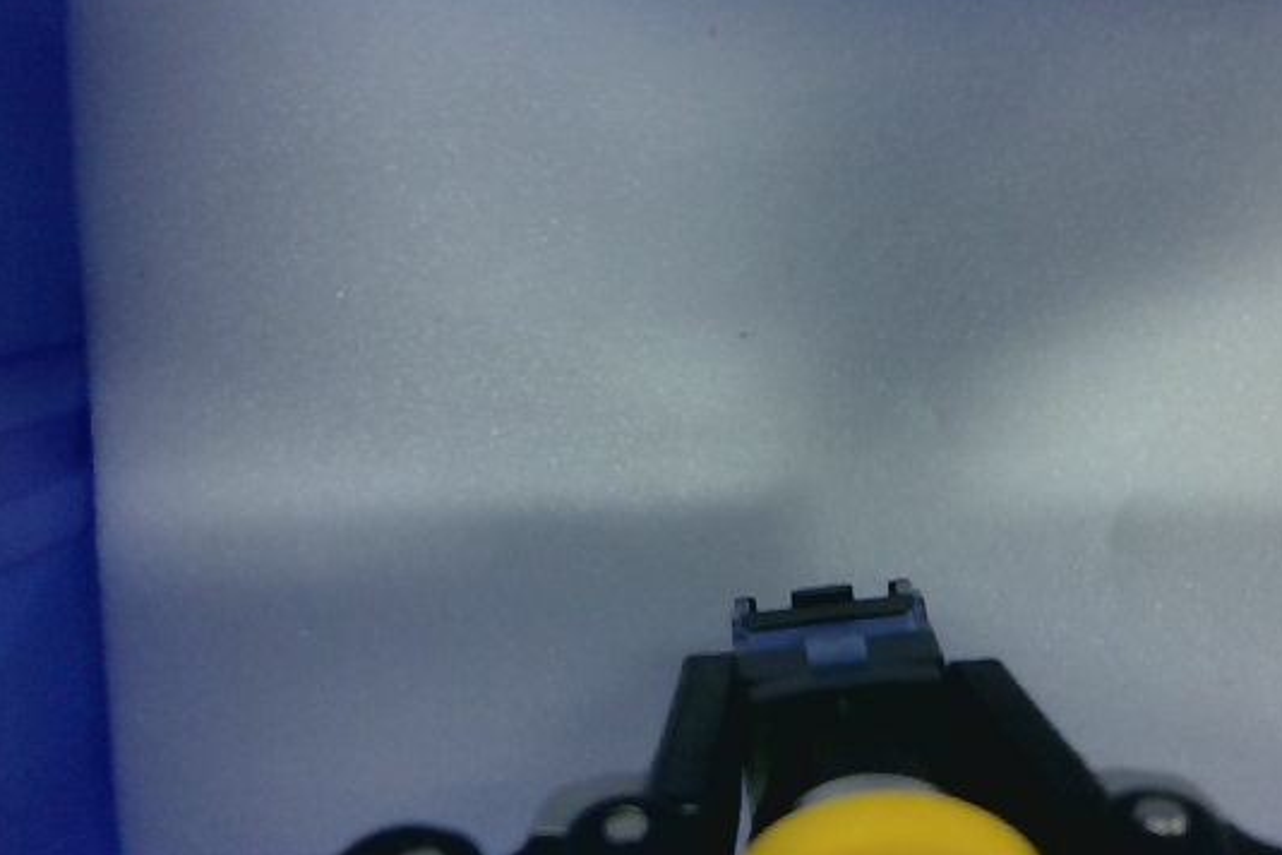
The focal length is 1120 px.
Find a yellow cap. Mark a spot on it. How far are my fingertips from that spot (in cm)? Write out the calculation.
Where the fingertips would meet: at (845, 721), depth ≈ 16.0 cm
Yellow cap: at (879, 841), depth ≈ 10.9 cm
Ahead = object depth - fingertip depth = 10.9 - 16.0 = -5.1 cm
Right of the fingertips ≈ 0.0 cm
Down from the fingertips ≈ -0.7 cm
Straight-line distance = √(ahead² + right² + down²) = √((-5.1)² + 0.0² + (-0.7)²) = 5.1 cm
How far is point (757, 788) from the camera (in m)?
0.138
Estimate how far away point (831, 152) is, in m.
0.196
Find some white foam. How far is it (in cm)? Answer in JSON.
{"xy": [562, 294], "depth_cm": 19.6}
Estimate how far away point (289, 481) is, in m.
0.196
